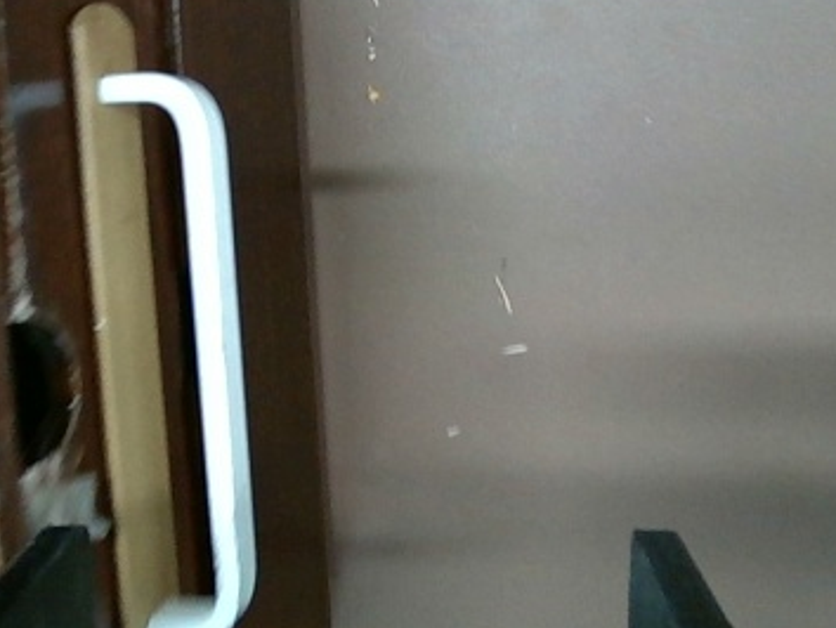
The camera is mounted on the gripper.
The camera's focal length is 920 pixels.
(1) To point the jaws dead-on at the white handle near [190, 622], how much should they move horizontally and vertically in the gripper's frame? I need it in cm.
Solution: In the gripper frame, pointing the fingers straight at the white handle near [190, 622] calls for a shift of 5.5 cm left and 6.3 cm down.
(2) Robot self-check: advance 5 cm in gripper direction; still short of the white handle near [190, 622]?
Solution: Yes.
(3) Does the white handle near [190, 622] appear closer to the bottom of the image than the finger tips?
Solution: Yes.
